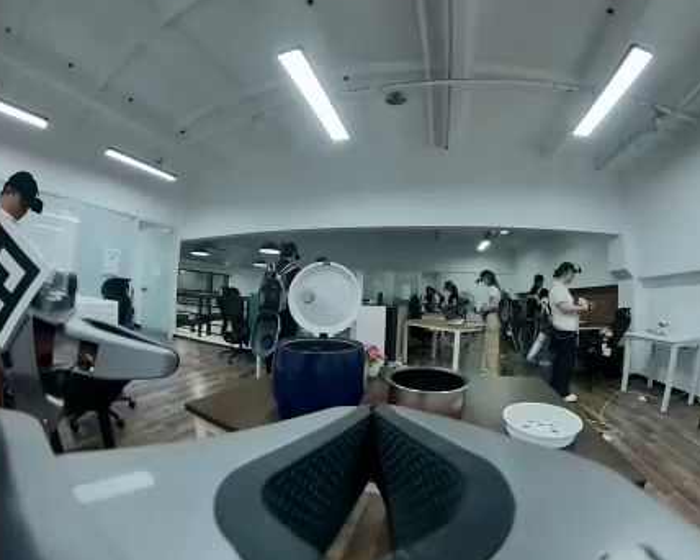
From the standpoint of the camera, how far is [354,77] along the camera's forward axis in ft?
7.969

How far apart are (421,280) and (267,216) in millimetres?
3112

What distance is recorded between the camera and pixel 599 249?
9.394 feet

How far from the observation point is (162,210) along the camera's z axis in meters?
4.507

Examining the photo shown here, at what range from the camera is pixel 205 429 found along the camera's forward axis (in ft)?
2.033

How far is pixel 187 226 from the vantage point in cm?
486.6

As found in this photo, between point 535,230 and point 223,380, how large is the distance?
177.89 inches

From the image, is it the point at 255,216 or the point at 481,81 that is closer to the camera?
the point at 481,81

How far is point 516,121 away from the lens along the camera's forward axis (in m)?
2.457

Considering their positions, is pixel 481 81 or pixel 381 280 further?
pixel 381 280

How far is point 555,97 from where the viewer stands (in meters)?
1.826

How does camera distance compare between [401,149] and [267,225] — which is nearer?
[401,149]

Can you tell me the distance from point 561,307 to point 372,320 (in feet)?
7.886

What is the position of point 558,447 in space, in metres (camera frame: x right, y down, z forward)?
(0.496, 0.410, 0.404)

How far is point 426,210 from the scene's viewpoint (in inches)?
130.77

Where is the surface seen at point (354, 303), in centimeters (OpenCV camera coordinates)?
(1.5, 8.7, 89.8)

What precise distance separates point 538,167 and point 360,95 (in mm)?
2672

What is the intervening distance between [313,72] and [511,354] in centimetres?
529.2

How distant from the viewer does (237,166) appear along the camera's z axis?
4442 millimetres

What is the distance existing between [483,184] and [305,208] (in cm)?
275.2

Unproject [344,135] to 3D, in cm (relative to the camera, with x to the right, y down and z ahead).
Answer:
(-8.2, -154.1, 242.6)

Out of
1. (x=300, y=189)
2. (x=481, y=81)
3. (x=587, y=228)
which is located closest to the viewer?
(x=481, y=81)

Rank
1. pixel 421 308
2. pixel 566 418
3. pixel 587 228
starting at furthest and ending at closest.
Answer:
1. pixel 421 308
2. pixel 587 228
3. pixel 566 418
